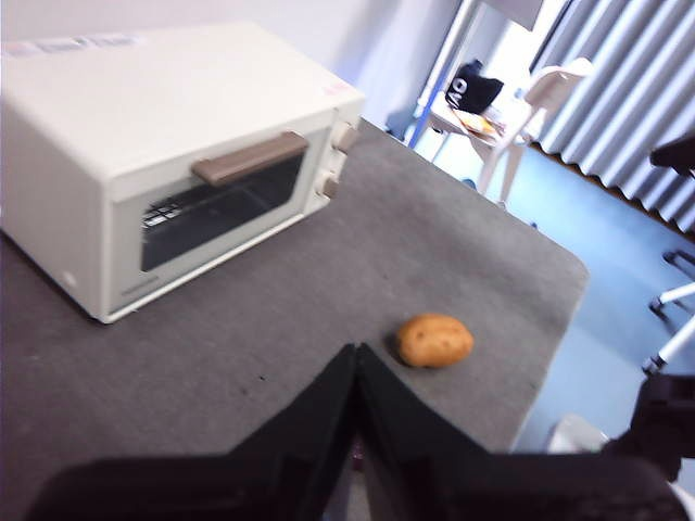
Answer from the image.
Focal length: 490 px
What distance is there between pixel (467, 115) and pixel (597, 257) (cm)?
Just about 107.2 cm.

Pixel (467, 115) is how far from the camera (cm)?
Around 201.0 cm.

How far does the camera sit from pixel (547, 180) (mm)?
Maybe 2982 mm.

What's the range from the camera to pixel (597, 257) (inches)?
It's about 98.2 in away.

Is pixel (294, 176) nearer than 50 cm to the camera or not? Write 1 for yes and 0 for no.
0

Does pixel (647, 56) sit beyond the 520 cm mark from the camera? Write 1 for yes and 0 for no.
0

